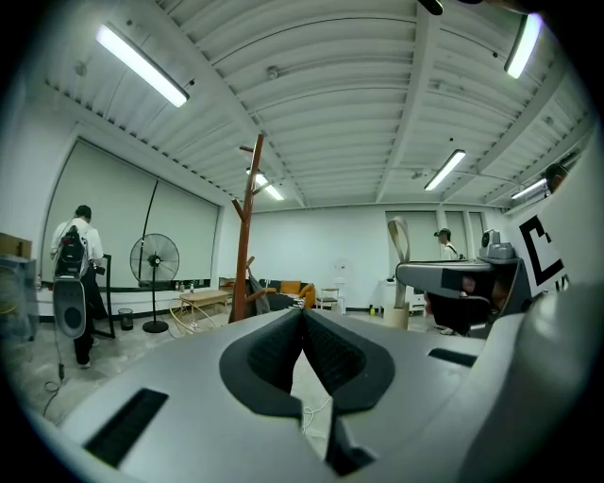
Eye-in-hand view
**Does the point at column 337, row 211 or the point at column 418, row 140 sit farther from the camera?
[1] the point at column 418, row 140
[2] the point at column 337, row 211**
[2] the point at column 337, row 211

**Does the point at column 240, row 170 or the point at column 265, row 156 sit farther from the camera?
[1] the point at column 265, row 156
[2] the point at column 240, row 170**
[2] the point at column 240, row 170

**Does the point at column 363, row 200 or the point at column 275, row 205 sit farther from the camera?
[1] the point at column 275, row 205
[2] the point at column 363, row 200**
[1] the point at column 275, row 205

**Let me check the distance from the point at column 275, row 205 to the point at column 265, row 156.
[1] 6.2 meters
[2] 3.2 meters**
[2] 3.2 meters

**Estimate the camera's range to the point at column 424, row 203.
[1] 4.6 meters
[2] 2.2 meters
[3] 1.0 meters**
[1] 4.6 meters

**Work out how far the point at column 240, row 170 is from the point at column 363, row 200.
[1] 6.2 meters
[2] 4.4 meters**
[2] 4.4 meters

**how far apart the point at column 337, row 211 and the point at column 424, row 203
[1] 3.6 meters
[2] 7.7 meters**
[1] 3.6 meters

